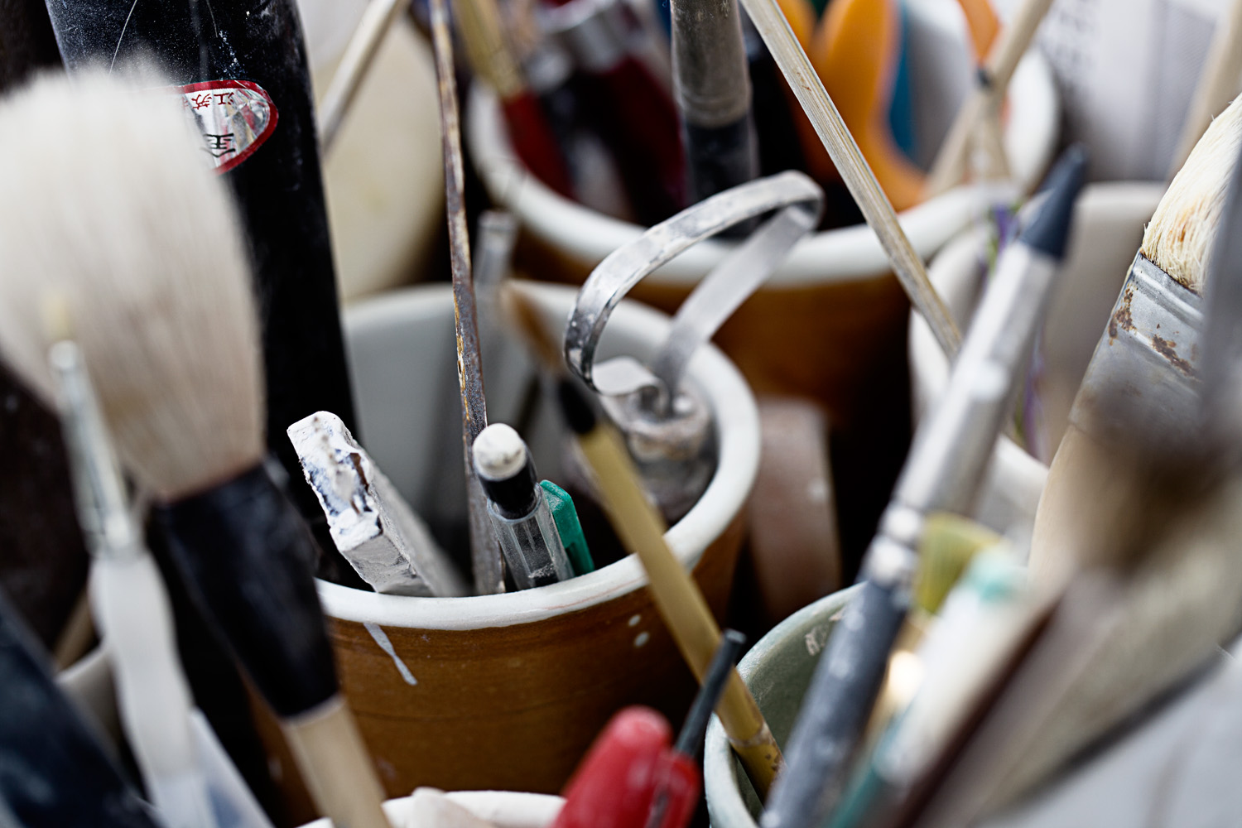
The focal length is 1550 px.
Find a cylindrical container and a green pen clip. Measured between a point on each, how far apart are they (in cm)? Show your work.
Cylindrical container: pixel (524, 639), depth ≈ 29.5 cm
Green pen clip: pixel (568, 527), depth ≈ 29.6 cm
Offset in the image plane ≈ 2.3 cm
Depth offset = 29.6 − 29.5 = 0.1 cm
Total distance = √(offset in the image plane² + depth offset²) = √(2.3² + 0.1²) = 2.3 cm
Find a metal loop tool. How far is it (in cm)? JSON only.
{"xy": [705, 296], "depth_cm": 32.3}
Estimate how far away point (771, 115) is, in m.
0.41
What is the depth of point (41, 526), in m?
0.36
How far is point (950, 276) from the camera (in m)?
0.37
